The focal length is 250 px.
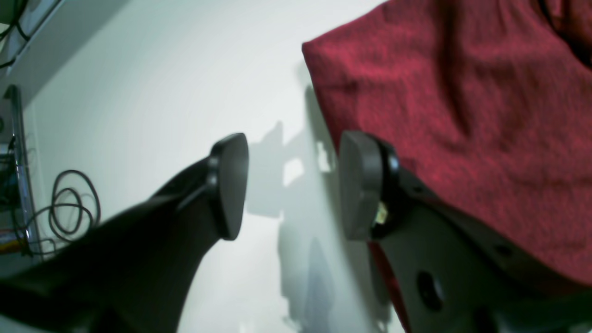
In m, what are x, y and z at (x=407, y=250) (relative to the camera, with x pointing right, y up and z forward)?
(0.035, -0.027, 0.082)

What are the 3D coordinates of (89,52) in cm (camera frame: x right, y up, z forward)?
(-28.0, 15.4, 32.7)

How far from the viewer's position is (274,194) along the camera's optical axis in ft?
0.70

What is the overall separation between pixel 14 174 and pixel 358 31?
1.861 feet

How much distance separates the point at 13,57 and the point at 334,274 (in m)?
0.63

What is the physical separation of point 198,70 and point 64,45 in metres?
0.27

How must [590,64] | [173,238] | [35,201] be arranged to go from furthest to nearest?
1. [35,201]
2. [590,64]
3. [173,238]

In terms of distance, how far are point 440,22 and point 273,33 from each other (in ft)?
0.41

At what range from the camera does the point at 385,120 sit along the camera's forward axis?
165 millimetres

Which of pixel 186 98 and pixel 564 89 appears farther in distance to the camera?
pixel 186 98

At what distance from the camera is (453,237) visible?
0.06 meters

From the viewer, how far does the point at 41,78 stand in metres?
0.38

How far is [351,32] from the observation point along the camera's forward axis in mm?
178

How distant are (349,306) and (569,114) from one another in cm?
17.8

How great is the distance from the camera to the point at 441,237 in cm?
6.6

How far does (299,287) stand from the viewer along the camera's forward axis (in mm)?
203

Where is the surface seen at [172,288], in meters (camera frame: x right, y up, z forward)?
(-0.035, -0.033, 0.069)

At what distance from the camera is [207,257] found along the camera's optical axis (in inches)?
9.61

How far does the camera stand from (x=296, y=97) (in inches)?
8.03

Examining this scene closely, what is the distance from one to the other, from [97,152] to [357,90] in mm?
335

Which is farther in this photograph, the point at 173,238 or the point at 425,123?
the point at 425,123

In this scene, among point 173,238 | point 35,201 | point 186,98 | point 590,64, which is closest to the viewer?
point 173,238

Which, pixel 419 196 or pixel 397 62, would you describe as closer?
pixel 419 196
